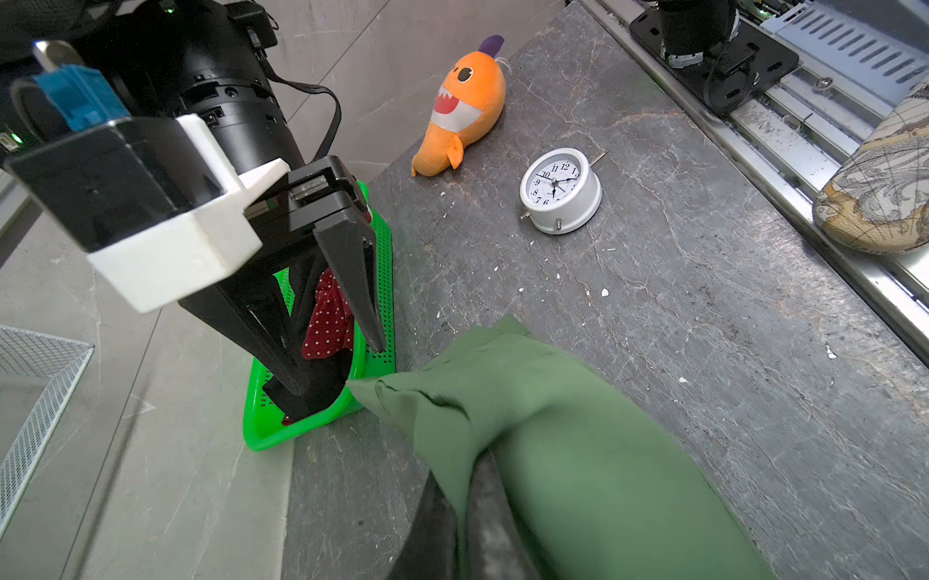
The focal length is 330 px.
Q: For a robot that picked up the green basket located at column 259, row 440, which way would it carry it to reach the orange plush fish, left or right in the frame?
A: right
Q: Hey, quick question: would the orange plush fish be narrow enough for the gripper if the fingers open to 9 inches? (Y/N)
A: Y
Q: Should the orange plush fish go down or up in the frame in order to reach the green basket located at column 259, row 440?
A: down
